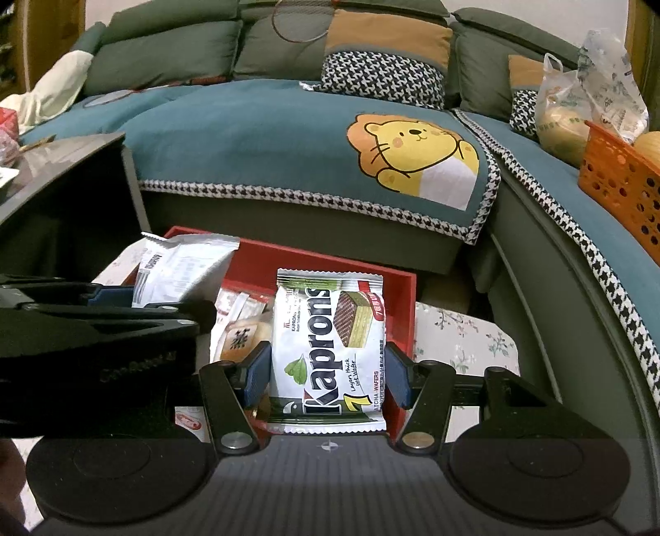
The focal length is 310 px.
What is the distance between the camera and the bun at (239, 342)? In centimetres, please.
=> Roughly 22.7 centimetres from the viewpoint.
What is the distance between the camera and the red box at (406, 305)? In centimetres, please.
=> Roughly 28.1 centimetres from the viewpoint.
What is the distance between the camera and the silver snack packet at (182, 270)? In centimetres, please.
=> Roughly 15.2 centimetres from the viewpoint.
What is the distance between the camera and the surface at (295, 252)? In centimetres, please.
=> Roughly 31.3 centimetres from the viewpoint.
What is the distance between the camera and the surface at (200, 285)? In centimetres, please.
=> Roughly 15.1 centimetres from the viewpoint.
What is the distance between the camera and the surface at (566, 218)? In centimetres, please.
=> Roughly 31.4 centimetres from the viewpoint.
